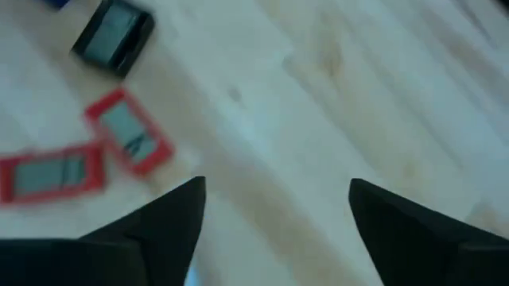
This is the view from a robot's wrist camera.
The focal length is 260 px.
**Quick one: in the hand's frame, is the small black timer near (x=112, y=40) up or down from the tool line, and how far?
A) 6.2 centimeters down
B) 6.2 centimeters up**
B

